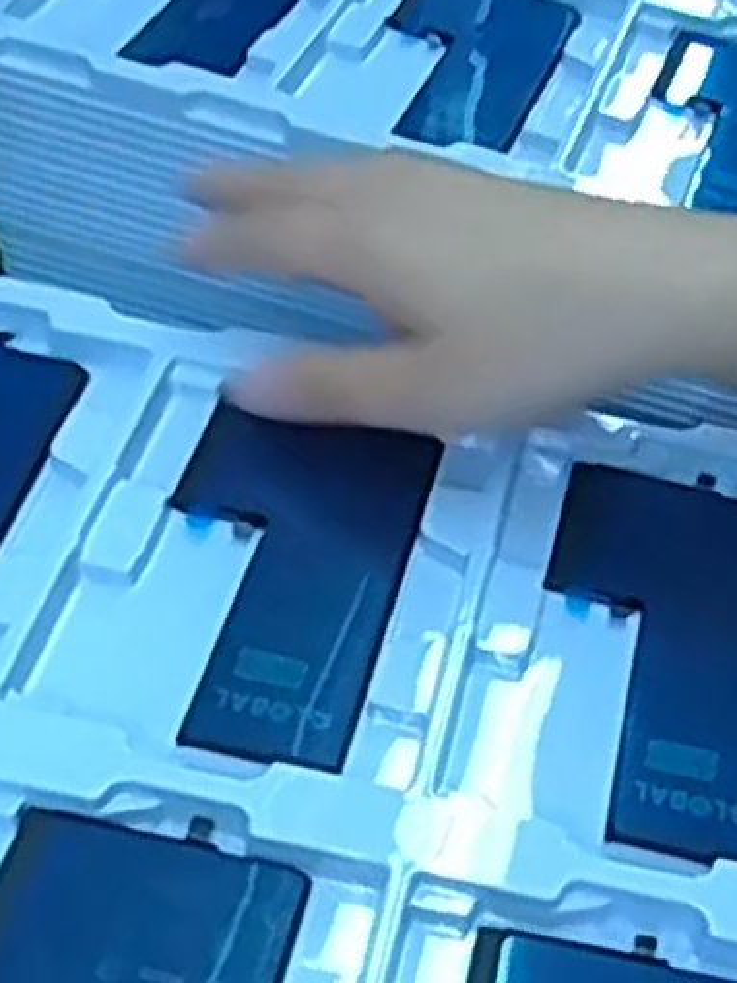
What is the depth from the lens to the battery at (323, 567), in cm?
35.9
